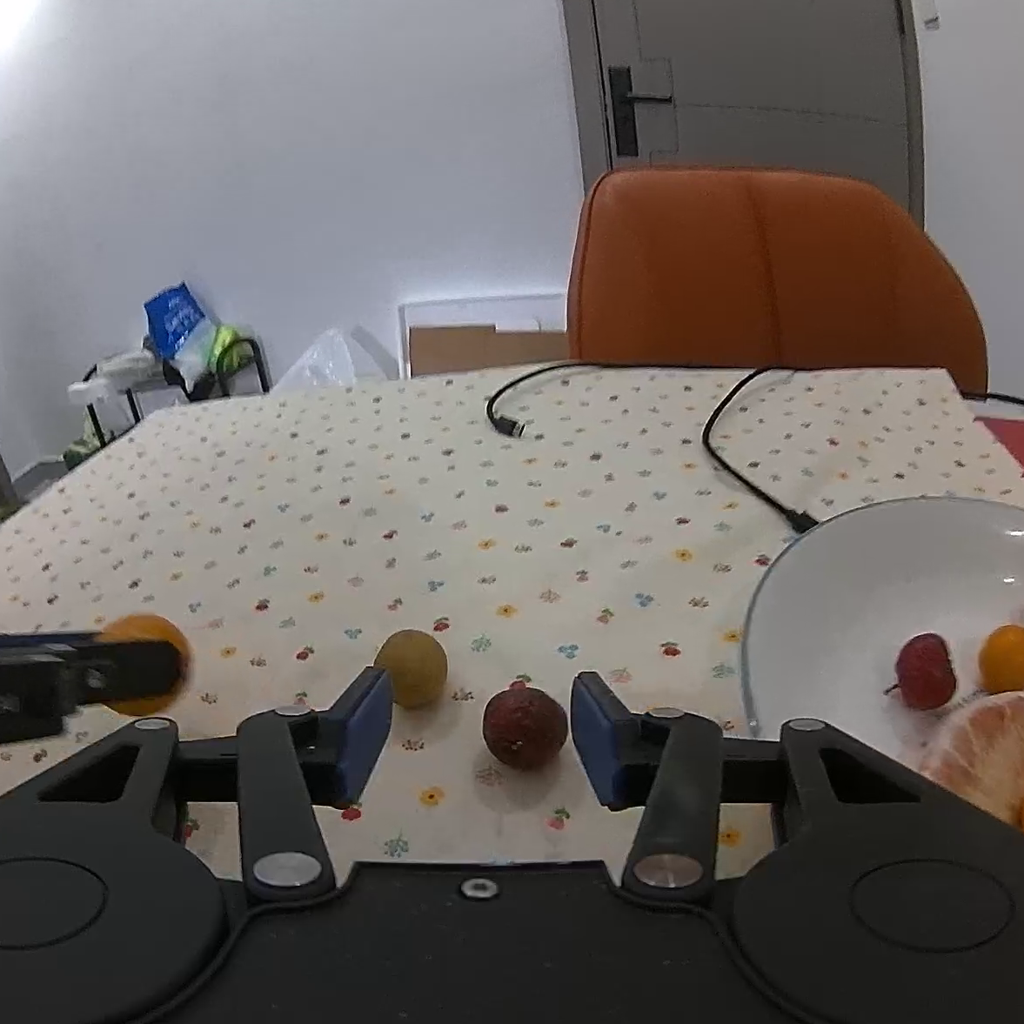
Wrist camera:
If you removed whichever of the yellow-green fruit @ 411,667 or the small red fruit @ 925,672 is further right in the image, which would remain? The yellow-green fruit.
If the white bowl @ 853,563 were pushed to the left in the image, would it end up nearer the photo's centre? Yes.
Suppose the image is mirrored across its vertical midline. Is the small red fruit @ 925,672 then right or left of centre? Left.
